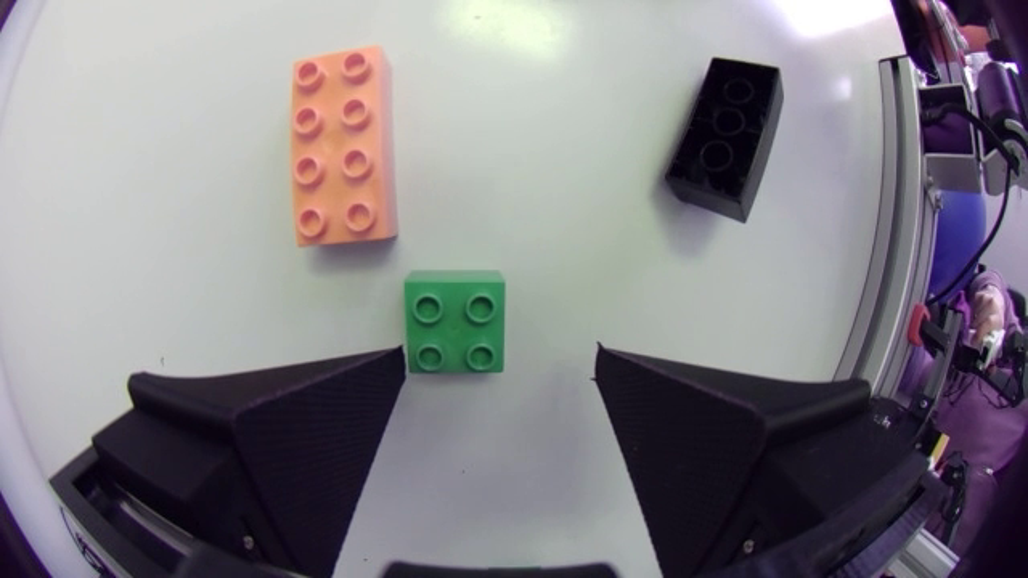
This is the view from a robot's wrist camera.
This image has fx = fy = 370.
1. What is the depth value of the long black brick located at (726, 118)?
A: 8 inches
B: 4 inches
B: 4 inches
2. What's the range from the camera to the long orange brick located at (342, 145)?
A: 7 inches
B: 4 inches
B: 4 inches
3. 2.2 inches: is the small green brick located at (455, 321) wider than that?
A: No
B: Yes
A: No
4. Distance, the long orange brick located at (342, 145) to the long black brick located at (726, 118)?
A: 3 inches
B: 5 inches
B: 5 inches
